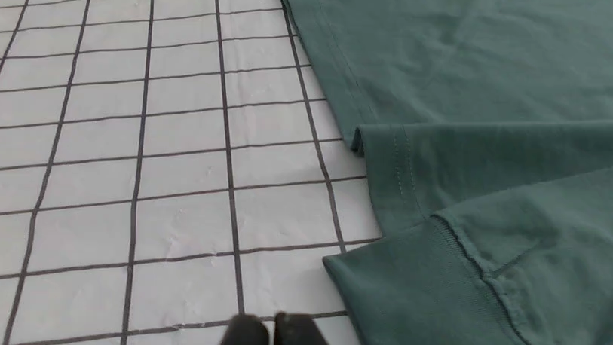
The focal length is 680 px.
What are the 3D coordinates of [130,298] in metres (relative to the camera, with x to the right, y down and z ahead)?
(-0.075, 0.054, 0.285)

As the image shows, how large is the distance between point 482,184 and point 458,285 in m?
0.07

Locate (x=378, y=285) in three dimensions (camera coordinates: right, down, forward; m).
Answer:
(0.030, 0.048, 0.286)

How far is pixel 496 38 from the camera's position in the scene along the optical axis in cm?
44.5

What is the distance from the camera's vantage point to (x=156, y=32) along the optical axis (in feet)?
1.54

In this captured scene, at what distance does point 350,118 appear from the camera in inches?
15.08

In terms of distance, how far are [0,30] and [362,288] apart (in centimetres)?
34.1

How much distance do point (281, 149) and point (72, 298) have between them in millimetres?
135

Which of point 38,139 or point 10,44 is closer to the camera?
point 38,139

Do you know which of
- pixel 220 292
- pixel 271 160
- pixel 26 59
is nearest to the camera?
pixel 220 292

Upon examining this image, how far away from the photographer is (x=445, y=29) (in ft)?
1.50

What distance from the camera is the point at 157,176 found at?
348 millimetres

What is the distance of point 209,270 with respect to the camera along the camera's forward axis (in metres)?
0.30

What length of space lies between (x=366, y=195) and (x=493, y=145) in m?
0.07

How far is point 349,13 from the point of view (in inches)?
18.93

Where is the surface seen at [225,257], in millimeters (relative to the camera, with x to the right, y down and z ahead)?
(-36, 38, 304)

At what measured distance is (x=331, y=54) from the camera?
1.436 feet

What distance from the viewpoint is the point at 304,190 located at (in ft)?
1.11

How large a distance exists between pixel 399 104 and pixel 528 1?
0.512 ft

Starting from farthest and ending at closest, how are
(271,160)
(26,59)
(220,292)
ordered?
(26,59) → (271,160) → (220,292)

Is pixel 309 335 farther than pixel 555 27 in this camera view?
No

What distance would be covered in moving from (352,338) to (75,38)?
30.7 centimetres

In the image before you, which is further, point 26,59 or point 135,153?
point 26,59
